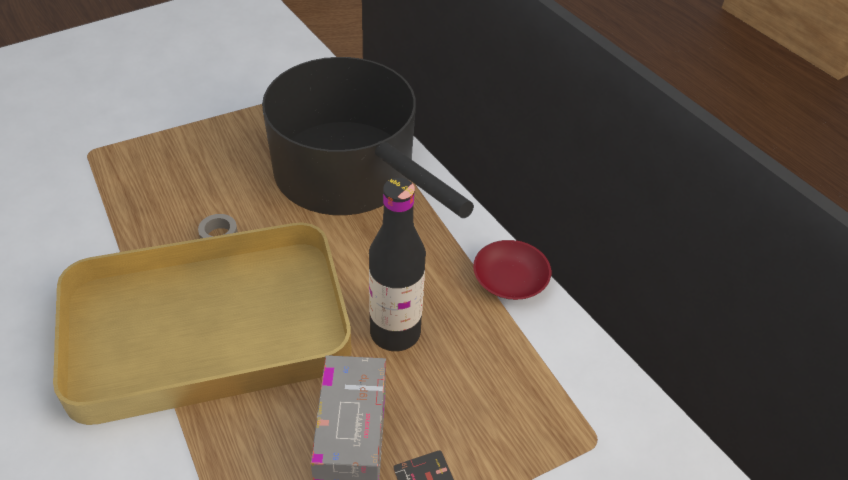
**Does the bowl measure wider than 6.8 centimeters across?
[A] Yes
[B] No**
A

**Which is closer to where the photo was taken from, the pot or the box?
[A] the pot
[B] the box**
B

**Judging by the image, how wide do you think the bottle is?
[A] 2.6 centimeters
[B] 5.7 centimeters
[C] 3.8 centimeters**
B

**What's the depth of the bowl in this frame?
[A] 168.5 centimeters
[B] 99.8 centimeters**
B

